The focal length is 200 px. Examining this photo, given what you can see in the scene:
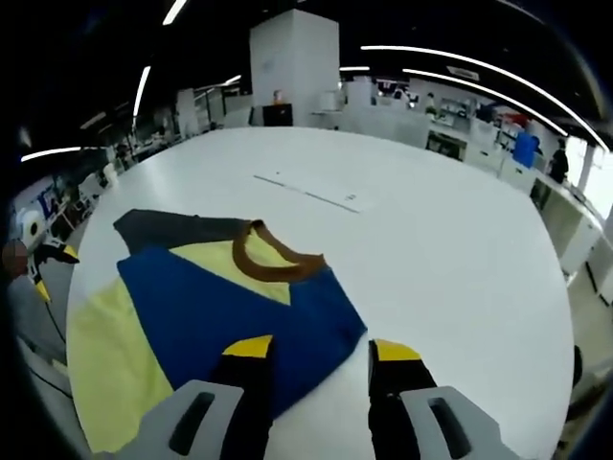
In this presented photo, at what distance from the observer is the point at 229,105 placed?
3.87m

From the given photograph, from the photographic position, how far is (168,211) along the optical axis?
1.183ft

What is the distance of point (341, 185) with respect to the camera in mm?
388

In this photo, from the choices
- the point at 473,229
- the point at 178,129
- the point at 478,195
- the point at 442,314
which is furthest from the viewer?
the point at 178,129

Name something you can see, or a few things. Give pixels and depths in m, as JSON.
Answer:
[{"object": "blue sleeve", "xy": [230, 326], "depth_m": 0.168}, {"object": "brown collar", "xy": [278, 264], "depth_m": 0.228}]

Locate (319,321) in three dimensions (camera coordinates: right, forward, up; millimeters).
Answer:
(3, 175, -68)

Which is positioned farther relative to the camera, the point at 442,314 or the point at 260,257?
the point at 260,257

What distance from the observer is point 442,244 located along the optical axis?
253mm

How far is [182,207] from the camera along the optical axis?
36.4cm

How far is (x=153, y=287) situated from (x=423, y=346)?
0.31 metres

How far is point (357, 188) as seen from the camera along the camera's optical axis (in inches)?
14.86

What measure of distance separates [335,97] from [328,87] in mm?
706

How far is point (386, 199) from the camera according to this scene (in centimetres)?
34.5

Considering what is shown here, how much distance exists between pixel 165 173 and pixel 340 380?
86.5cm

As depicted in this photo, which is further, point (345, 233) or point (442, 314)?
point (345, 233)

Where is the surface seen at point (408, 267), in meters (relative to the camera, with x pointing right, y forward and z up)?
(0.111, 0.225, -0.027)

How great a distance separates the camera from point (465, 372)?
0.12m

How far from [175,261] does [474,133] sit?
221.8 cm
